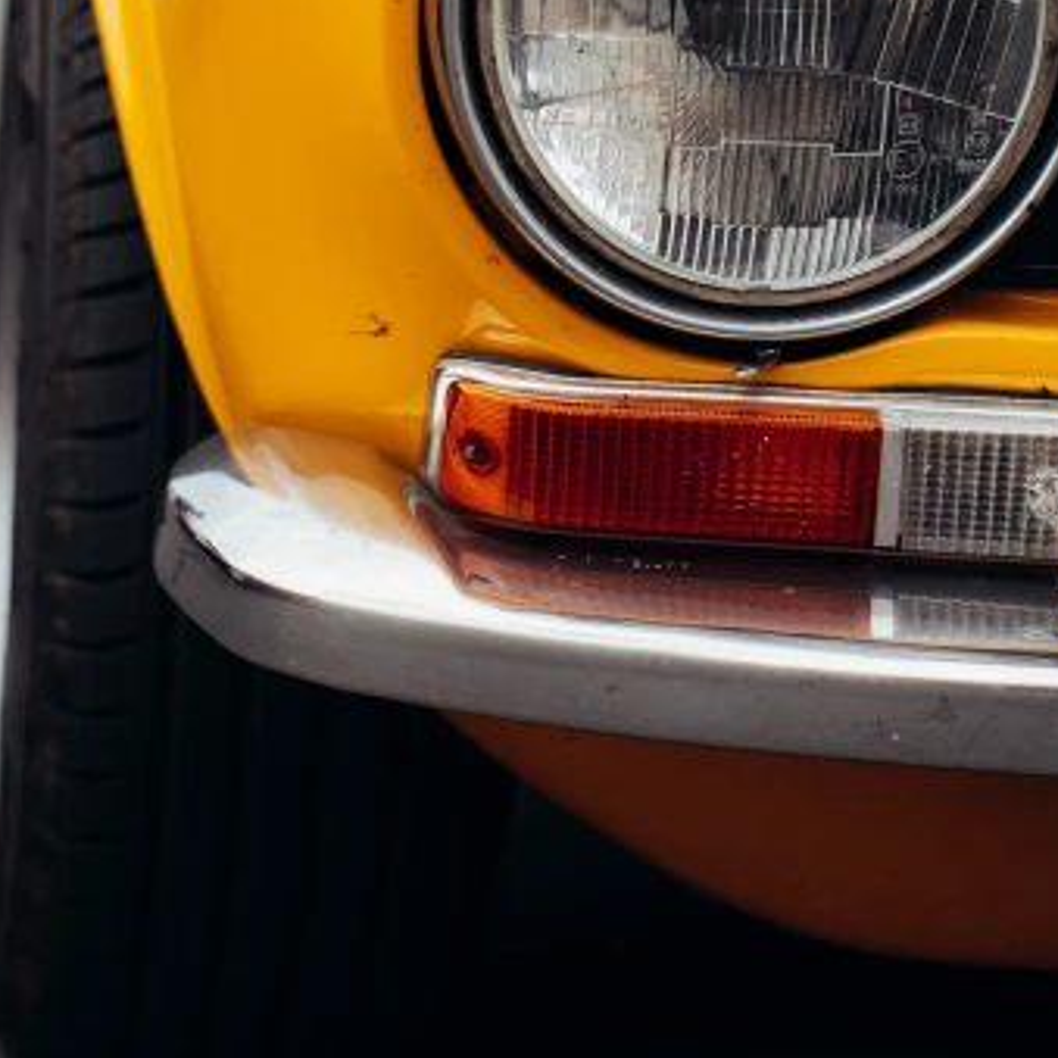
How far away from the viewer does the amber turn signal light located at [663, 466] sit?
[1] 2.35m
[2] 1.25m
2
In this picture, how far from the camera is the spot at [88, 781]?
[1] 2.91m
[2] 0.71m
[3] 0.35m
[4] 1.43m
4
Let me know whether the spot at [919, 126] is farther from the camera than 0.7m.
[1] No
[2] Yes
2
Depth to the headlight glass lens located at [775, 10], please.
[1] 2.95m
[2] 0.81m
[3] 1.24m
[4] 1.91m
3
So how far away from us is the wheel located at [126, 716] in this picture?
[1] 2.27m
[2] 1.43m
2
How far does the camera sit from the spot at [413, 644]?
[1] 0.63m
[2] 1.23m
2
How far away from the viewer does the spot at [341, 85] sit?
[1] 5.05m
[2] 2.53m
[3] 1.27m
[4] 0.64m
3
